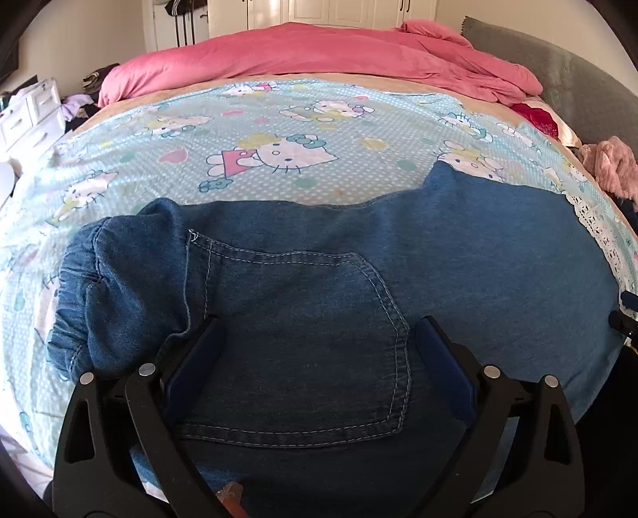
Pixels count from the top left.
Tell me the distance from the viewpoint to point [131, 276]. About 9.1 cm.
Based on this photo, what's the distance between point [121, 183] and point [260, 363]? Around 23.9 cm, point to point.
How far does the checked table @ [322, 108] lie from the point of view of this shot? The camera can't see the checked table from here.
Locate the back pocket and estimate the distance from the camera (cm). [311, 342], 10.0 cm
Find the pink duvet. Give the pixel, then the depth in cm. [319, 51], 50.1 cm
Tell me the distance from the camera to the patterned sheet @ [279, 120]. About 27.4 cm.
